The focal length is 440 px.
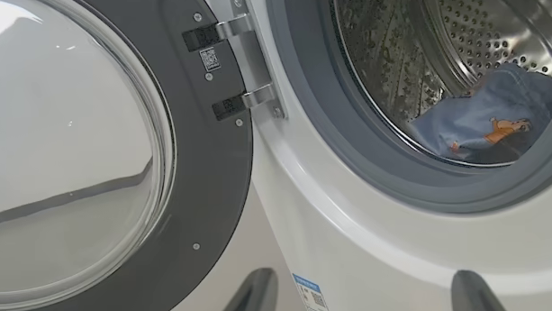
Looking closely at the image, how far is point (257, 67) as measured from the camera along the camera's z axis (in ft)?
1.73

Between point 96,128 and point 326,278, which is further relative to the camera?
point 326,278

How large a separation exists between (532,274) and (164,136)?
377 mm

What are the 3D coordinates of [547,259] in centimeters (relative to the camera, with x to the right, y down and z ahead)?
(22.3, 8.2, 32.8)

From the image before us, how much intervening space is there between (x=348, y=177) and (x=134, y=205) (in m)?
0.23

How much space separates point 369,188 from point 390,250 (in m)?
0.07

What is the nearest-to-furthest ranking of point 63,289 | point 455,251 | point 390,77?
point 455,251 < point 63,289 < point 390,77

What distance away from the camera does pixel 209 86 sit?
0.50 metres

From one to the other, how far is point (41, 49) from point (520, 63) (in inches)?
23.09

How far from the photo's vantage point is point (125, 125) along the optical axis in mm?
459

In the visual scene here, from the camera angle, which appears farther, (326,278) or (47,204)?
(326,278)

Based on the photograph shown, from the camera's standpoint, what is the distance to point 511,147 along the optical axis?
0.41m

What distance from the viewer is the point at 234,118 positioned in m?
0.52

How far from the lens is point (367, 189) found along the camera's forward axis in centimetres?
48.3

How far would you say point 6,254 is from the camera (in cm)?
44.2

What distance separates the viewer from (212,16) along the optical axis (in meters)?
0.51

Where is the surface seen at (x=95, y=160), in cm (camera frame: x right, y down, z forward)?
(-17.0, 0.8, 45.6)

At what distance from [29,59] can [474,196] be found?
39.3 cm

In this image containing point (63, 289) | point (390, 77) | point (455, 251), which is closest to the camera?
point (455, 251)

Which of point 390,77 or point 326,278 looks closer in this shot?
point 326,278

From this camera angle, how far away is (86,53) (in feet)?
1.43

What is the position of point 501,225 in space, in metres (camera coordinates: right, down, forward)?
(0.194, 0.058, 0.357)

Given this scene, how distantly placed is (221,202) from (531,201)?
331 millimetres
